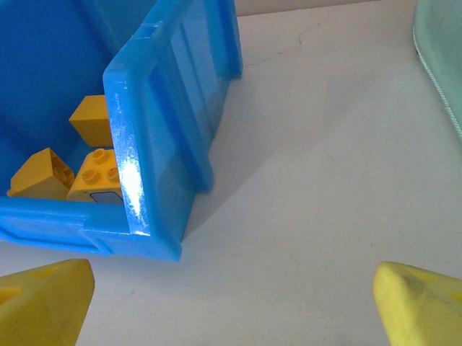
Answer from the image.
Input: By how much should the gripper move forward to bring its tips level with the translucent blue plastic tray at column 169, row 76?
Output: 3 inches.
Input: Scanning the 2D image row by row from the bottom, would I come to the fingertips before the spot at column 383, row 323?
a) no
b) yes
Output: a)
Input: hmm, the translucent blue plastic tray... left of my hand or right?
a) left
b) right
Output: a)
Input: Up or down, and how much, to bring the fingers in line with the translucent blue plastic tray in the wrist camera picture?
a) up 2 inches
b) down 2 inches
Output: a)
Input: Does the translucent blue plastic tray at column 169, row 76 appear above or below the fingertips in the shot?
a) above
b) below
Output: a)
